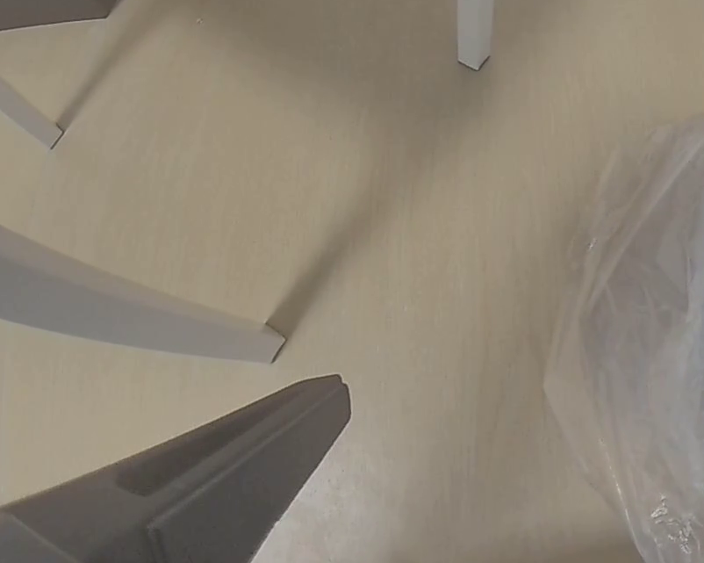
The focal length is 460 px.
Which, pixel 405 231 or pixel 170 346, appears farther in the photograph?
pixel 405 231

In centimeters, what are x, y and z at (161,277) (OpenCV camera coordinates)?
(-18.1, 0.2, 45.2)

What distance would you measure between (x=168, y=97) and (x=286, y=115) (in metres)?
0.151

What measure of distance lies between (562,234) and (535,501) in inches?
9.02

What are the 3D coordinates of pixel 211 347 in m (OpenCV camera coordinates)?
(-0.090, 0.042, 0.307)

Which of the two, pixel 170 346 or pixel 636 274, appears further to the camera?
pixel 170 346

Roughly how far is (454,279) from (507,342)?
70 millimetres

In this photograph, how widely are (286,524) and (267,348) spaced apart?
146mm

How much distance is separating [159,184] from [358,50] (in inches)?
9.73

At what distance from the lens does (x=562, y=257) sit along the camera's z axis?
366 mm

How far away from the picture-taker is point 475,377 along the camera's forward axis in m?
0.368

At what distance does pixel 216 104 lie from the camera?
0.479m

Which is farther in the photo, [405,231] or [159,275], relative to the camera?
[159,275]

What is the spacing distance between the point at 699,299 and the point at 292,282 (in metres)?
0.339

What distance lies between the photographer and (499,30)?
0.421 metres

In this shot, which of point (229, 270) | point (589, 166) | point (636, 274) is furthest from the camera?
point (229, 270)

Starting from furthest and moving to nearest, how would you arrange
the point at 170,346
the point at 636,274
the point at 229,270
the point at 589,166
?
the point at 229,270, the point at 589,166, the point at 170,346, the point at 636,274

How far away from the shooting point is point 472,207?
1.290 ft

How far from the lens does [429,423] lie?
371 mm

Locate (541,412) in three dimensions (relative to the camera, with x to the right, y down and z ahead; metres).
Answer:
(0.144, 0.113, 0.351)

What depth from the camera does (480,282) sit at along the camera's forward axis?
380mm

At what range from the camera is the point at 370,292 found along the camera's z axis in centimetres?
40.2

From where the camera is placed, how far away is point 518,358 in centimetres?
36.2
